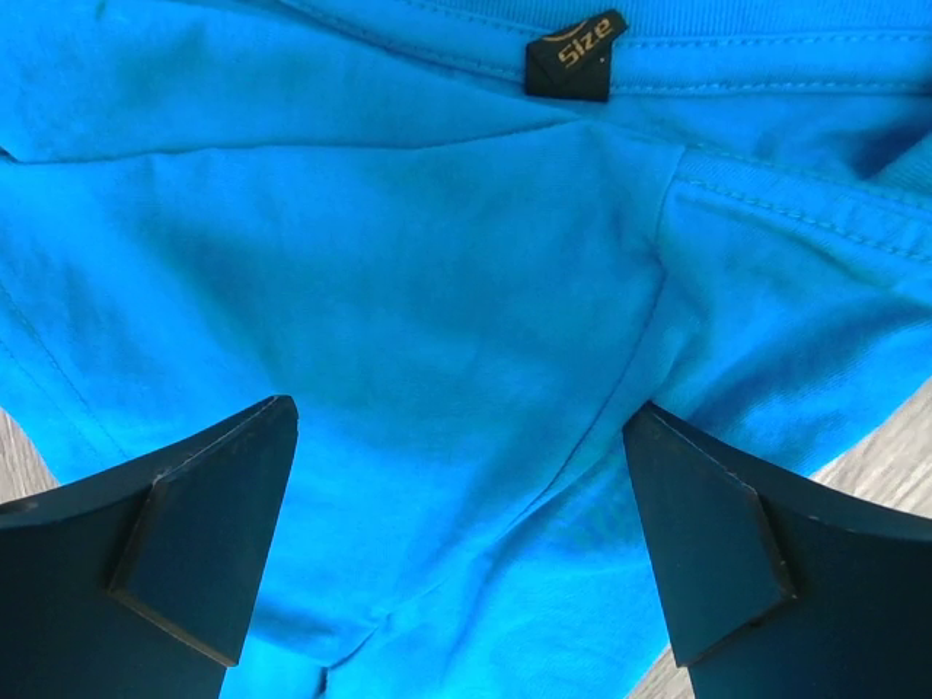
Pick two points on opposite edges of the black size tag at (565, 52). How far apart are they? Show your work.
Physical span ≈ 1.7 cm
Edges: (525, 49), (609, 56)
Span in pixels = √((609 - 525)² + (56 - 49)²) = 84 px
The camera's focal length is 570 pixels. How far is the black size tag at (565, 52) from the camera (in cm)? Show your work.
Distance from the camera = focal length · physical span / span in pixels = 570 · 1.7 / 84 = 11.5 cm
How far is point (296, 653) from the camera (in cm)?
20.4
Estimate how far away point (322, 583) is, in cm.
19.6
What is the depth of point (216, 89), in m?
0.134
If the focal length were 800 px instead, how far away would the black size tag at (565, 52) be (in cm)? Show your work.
Distance from the camera = focal length · physical span / span in pixels = 800 · 1.7 / 84 = 16.2 cm
